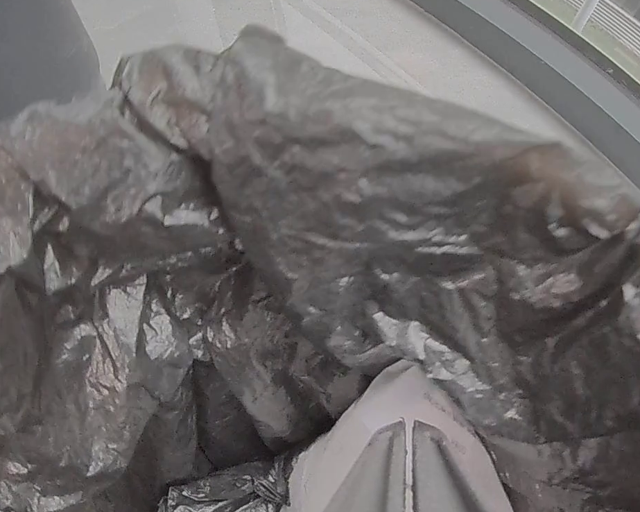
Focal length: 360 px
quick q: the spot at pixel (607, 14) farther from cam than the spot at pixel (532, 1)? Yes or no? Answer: no
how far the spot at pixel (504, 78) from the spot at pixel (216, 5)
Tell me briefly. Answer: Just about 38.9 cm.
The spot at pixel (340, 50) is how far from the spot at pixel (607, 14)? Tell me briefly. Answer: The distance is about 30.7 cm.
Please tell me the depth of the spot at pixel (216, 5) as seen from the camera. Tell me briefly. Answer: 42.7 cm.
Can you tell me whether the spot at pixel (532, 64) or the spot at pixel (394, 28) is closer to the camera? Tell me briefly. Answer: The spot at pixel (532, 64) is closer to the camera.
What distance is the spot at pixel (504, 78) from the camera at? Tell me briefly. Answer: Its depth is about 34.2 cm.
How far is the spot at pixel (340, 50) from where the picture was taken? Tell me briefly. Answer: The camera is 36.9 cm from the spot at pixel (340, 50).
